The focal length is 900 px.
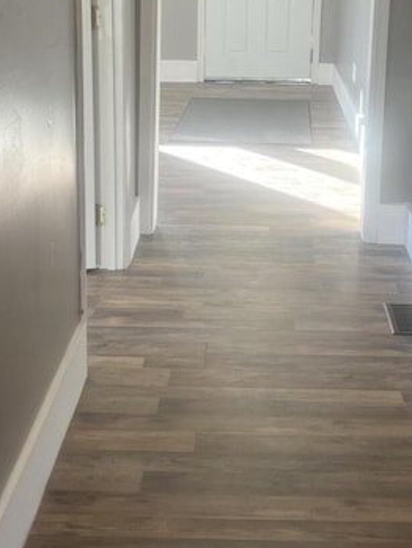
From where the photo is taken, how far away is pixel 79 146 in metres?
2.65

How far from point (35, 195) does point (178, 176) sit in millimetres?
2844

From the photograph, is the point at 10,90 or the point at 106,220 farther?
the point at 106,220

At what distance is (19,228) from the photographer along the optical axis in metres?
2.03

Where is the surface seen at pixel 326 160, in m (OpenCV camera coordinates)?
(0.72, -0.68, 5.34)

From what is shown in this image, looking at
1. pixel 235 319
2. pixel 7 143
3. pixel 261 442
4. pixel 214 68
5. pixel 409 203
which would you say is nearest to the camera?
pixel 7 143

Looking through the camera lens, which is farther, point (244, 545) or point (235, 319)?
point (235, 319)

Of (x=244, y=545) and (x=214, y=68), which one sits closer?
(x=244, y=545)

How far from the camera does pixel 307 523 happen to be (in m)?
2.28

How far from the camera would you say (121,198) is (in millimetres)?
3672

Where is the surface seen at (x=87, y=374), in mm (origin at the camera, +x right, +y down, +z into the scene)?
(-372, 309, 2942)

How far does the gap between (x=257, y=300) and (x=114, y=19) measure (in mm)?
1215

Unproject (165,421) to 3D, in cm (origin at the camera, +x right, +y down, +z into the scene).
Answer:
(-11, 42, 271)

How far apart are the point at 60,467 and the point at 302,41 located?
565 centimetres

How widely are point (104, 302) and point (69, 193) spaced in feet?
3.20

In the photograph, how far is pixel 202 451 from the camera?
2.56m

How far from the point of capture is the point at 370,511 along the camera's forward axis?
232 centimetres

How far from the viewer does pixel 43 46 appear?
84.3 inches

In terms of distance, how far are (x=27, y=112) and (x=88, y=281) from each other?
5.51 feet

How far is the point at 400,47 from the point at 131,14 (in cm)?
117

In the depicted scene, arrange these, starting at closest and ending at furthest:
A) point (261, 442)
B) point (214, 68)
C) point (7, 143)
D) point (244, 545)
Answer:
1. point (7, 143)
2. point (244, 545)
3. point (261, 442)
4. point (214, 68)

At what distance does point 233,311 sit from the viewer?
3392mm

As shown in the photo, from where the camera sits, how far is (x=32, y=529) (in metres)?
2.26
